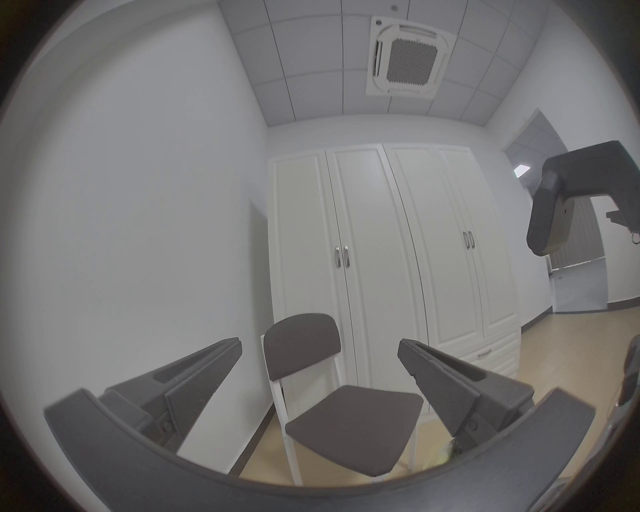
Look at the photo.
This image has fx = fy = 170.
Estimate depth: pixel x=197, y=311. In m, please. Format: JSON
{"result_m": 0.600}

For this image, determine the depth of pixel x=183, y=324. In m, please. Format: JSON
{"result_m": 0.507}

I'd like to know which is nearer the camera: pixel x=352, y=179 or pixel x=204, y=148. Format: JSON
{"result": "pixel x=204, y=148"}

If I'm looking through this camera, how far away is pixel x=422, y=130, in m? Format: JSON
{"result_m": 1.699}

Find the depth of pixel x=341, y=232. In m, please. Format: JSON
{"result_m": 0.921}

Give me the depth of pixel x=174, y=211. In m, please. Format: JSON
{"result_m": 0.530}

